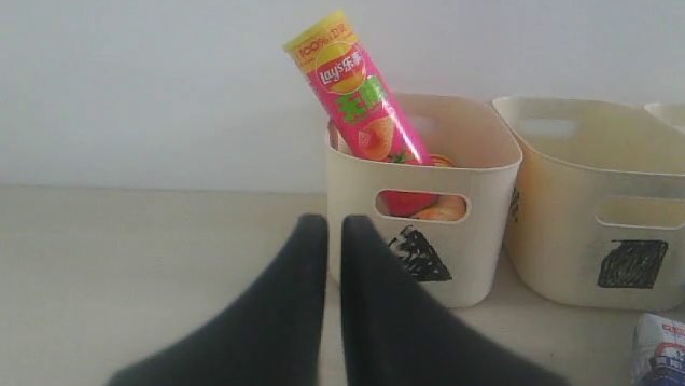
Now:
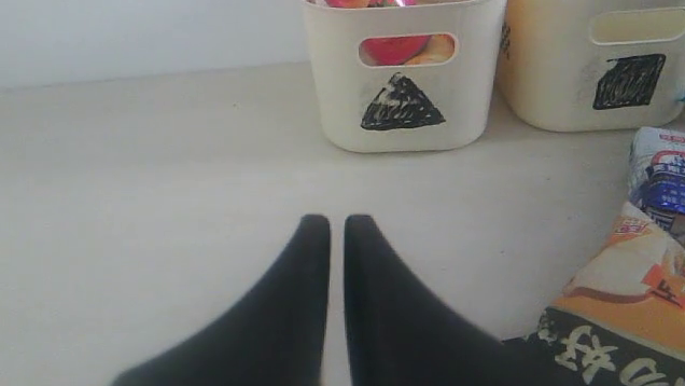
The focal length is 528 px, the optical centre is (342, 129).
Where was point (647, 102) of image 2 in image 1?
[650, 287]
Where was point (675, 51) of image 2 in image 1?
[676, 240]
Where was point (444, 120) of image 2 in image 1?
[451, 277]
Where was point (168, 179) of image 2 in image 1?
[169, 302]
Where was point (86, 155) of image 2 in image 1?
[93, 266]
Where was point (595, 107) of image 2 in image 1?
[599, 284]
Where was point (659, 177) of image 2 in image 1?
[662, 371]
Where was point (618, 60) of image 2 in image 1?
[622, 242]
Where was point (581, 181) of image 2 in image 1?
[584, 361]
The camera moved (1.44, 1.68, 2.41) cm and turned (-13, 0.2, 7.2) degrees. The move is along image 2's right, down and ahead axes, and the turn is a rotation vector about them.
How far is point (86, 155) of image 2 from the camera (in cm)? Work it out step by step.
Same point in image 1: (93, 266)
Lens distortion: small
Corrected for the turn = (93, 266) rotated by (13, -0.2, -7.2) degrees = (111, 172)
Shift in x = 111 - 86 = 25 px
Pixels from centre = 111 - 342 = -231 px
Depth = (focal length * move right - pixels from centre * move ahead) / shift = (528 * 1.44 - (-231) * 2.41) / 25 = (760.32 - (-556.71)) / 25 = 1317.03 / 25 = 52.7 cm
